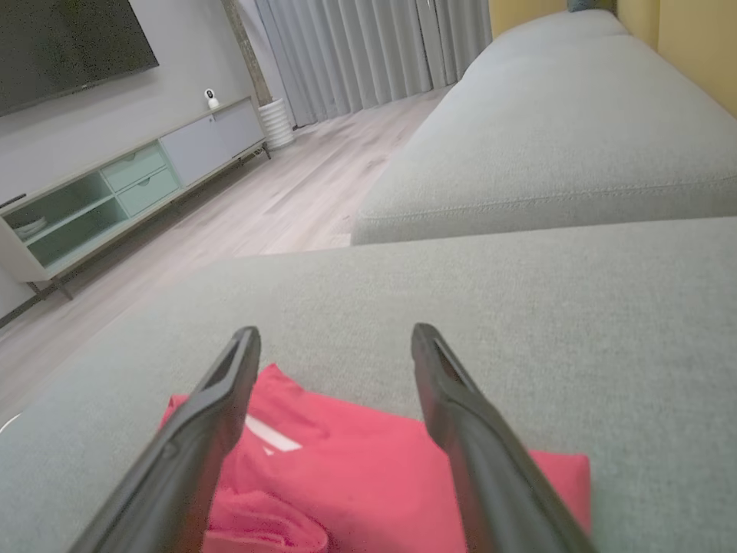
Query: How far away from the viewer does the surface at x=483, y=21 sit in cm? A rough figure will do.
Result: Approximately 323 centimetres.
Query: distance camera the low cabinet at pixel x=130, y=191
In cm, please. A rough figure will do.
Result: 208 centimetres from the camera.
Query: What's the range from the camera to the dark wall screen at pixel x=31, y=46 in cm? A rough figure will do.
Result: I'd say 188 centimetres.
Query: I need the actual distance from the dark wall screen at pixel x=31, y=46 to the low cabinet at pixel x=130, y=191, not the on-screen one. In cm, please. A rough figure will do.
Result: Roughly 89 centimetres in a straight line.
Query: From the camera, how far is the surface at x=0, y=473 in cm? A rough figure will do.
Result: About 30 centimetres from the camera.
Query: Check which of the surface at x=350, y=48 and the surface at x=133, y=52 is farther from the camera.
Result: That's the surface at x=350, y=48.
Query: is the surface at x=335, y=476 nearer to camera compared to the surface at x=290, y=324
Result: Yes
